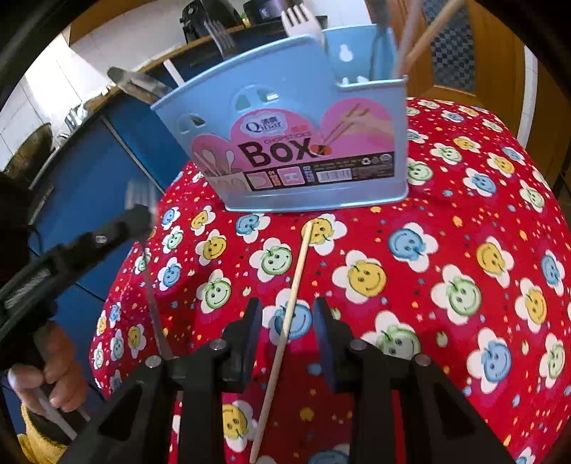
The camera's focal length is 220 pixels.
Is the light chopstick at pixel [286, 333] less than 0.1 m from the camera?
No.
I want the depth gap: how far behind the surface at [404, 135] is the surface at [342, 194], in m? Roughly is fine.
0.05 m.
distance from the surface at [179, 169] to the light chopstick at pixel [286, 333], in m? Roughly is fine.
0.62 m.
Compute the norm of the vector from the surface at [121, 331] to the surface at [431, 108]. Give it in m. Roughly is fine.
0.54 m.
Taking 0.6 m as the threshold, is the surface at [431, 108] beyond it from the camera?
No.
